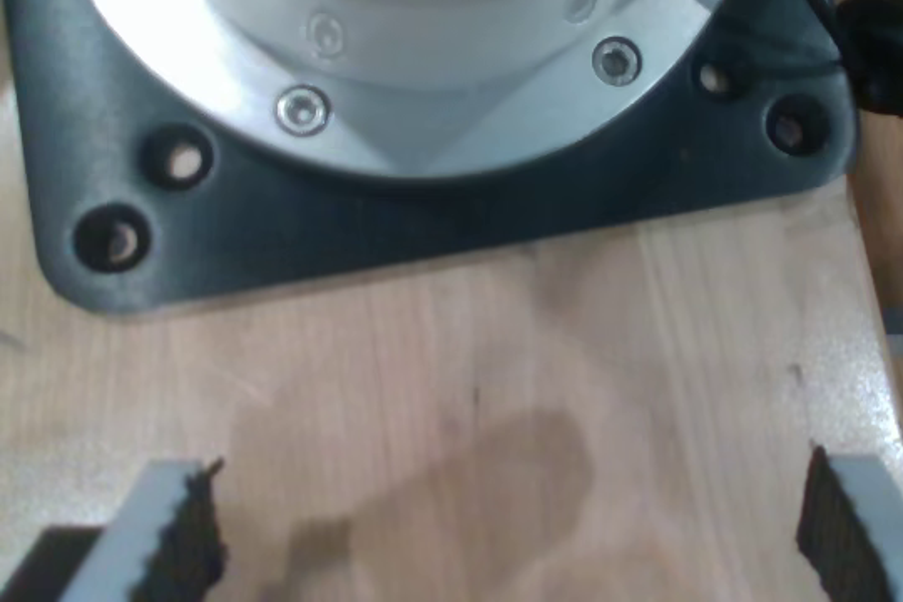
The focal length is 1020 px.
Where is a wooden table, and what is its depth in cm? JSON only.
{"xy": [502, 353], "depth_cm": 18.7}
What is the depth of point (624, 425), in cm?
18.8
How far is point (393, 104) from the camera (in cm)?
14.1
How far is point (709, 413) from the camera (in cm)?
19.1
